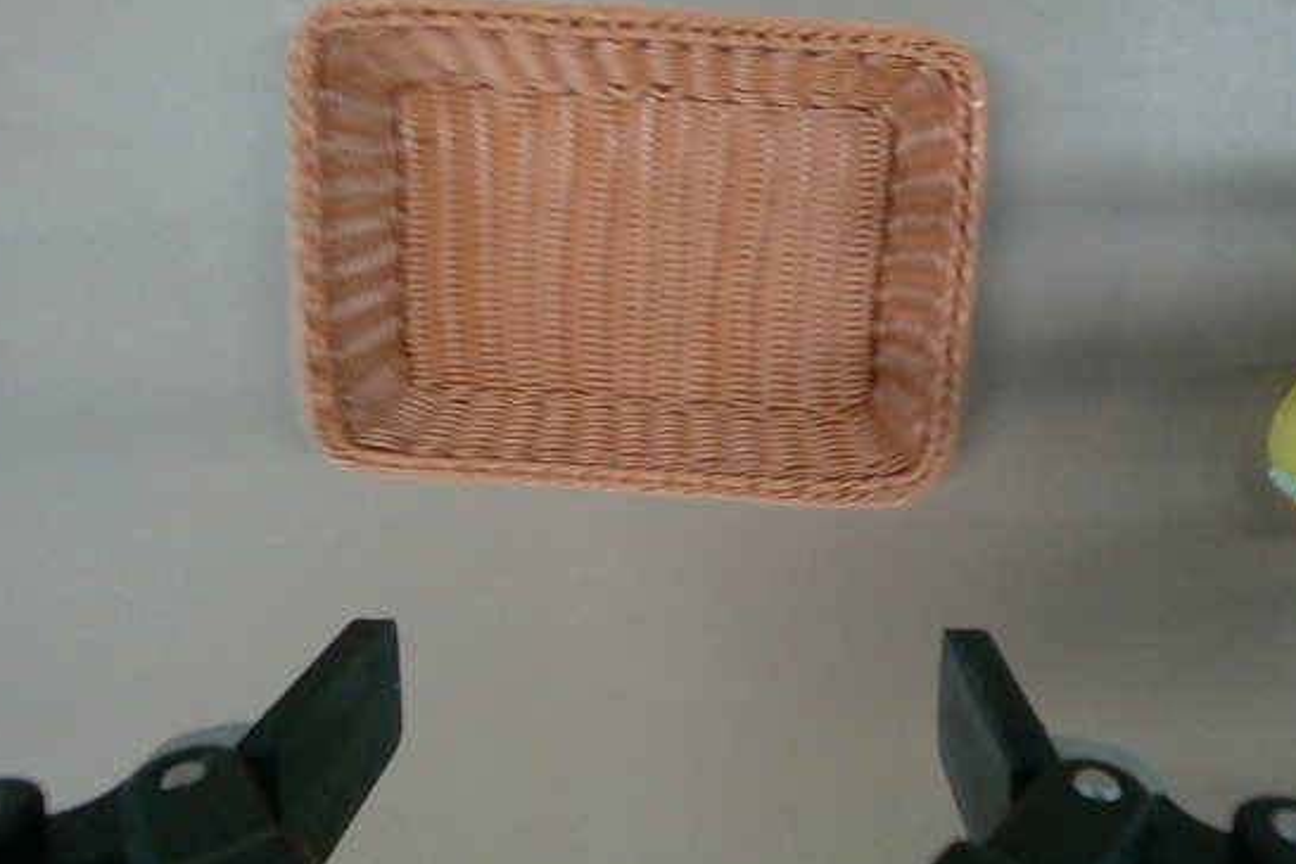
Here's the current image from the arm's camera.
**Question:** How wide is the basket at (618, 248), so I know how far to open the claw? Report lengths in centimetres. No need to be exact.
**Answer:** 24cm.

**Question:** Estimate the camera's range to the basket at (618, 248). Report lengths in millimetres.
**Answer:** 524mm.

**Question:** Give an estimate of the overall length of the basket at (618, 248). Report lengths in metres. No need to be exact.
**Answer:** 0.35m.

